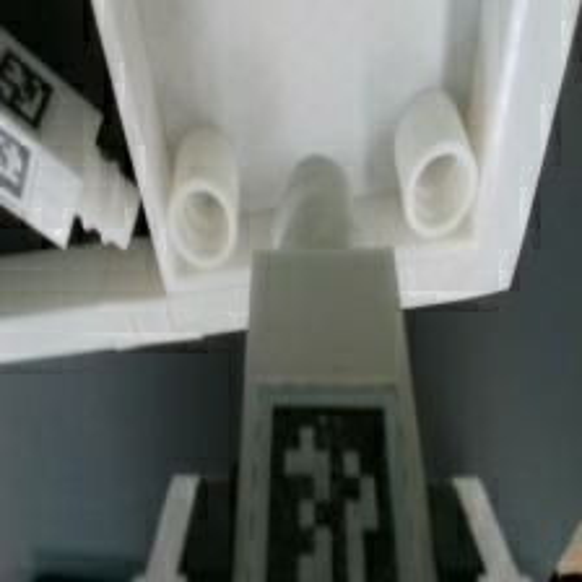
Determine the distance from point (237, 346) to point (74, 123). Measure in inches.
Estimated: 5.2 in.
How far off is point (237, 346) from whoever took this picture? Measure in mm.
Point (237, 346) sits about 288 mm away.
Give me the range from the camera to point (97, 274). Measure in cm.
Estimated at 23.5 cm.
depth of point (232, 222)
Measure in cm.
Close to 20.3 cm.
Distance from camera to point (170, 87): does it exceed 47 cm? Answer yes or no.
no
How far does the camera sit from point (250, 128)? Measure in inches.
8.3 in, roughly.
